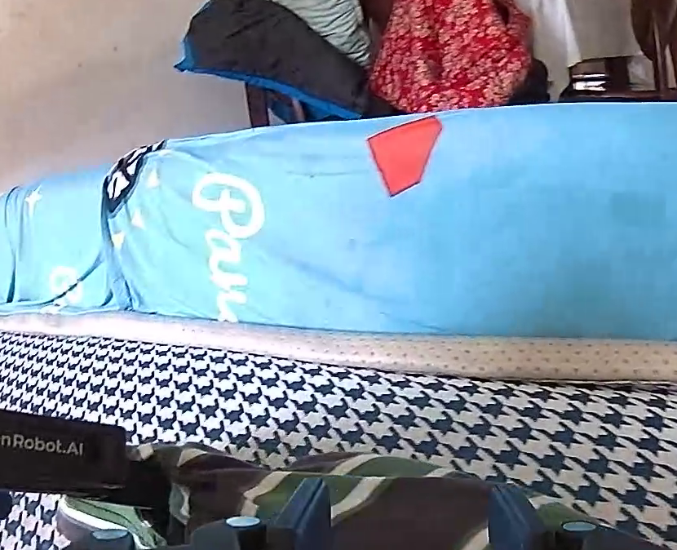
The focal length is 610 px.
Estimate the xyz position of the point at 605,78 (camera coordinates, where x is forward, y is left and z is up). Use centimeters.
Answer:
(219.4, -104.1, 82.0)

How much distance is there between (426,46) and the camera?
132.8cm

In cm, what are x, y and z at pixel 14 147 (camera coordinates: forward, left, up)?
(151.5, 91.3, 38.0)

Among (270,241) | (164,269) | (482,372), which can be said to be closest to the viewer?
(482,372)

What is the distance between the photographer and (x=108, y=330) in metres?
0.632

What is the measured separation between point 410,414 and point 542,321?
116mm

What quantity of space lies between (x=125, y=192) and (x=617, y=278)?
0.493 m

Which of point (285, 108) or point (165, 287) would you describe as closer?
point (165, 287)

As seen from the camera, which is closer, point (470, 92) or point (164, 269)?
point (164, 269)

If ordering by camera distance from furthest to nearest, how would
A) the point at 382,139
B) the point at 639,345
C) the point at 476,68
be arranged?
the point at 476,68, the point at 382,139, the point at 639,345

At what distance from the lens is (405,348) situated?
0.443 meters

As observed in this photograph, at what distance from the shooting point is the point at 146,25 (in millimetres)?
1757

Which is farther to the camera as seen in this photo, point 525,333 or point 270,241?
point 270,241

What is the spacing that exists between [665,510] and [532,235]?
0.705 feet

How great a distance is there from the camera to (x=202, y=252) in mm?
571

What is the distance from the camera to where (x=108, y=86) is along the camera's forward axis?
5.570ft

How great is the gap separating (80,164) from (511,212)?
155.9 cm

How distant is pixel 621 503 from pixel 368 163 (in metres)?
0.313

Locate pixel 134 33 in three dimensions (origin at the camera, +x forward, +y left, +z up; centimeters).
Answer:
(173.2, 64.9, 76.7)

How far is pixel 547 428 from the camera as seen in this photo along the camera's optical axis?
33.0cm

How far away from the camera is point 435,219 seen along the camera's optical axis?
0.446m

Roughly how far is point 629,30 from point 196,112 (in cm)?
148.5

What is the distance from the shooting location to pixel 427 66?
52.08 inches
